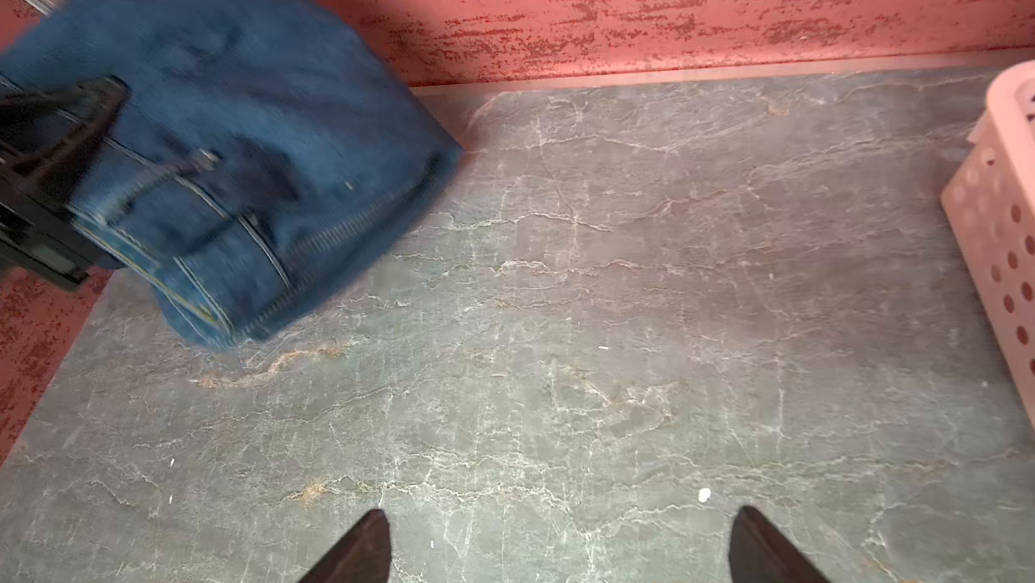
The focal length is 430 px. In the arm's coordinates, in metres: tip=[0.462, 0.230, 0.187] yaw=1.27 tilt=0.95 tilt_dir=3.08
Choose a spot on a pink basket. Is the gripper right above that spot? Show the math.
Pink basket: pixel (1022, 276)
Going straight down, the gripper lands at: (648, 518)
Offset right in the image: about 0.182 m
Offset up in the image: about 0.090 m
Image right, in the arm's axes = (cos(yaw), sin(yaw)) = (cos(1.27), sin(1.27)) = (0.296, 0.955)
Image up, in the arm's axes = (-sin(yaw), cos(yaw)) = (-0.955, 0.296)
Move = offset right * image right + offset up * image up = 0.182 * (0.296, 0.955) + 0.090 * (-0.955, 0.296) = (-0.032, 0.200) m
Target = tip + move = (0.462, 0.230) + (-0.032, 0.200) = (0.430, 0.430) m
Length of the move = sqrt((-0.032)^2 + 0.200^2) = 0.203 m
Lined up (within 0.02 m)? 0.203 >= 0.02, so no
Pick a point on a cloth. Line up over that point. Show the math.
Cloth: pixel (276, 157)
Going straight down, the gripper lands at: (648, 518)
Offset right in the image: about -0.200 m
Offset up in the image: about 0.198 m
Image right, in the arm's axes = (cos(yaw), sin(yaw)) = (cos(1.27), sin(1.27)) = (0.296, 0.955)
Image up, in the arm's axes = (-sin(yaw), cos(yaw)) = (-0.955, 0.296)
Move = offset right * image right + offset up * image up = -0.200 * (0.296, 0.955) + 0.198 * (-0.955, 0.296) = (-0.248, -0.132) m
Target = tip + move = (0.462, 0.230) + (-0.248, -0.132) = (0.214, 0.098) m
Length of the move = sqrt((-0.248)^2 + (-0.132)^2) = 0.281 m
Lined up before the move (within 0.02 m)? 0.281 >= 0.02, so no
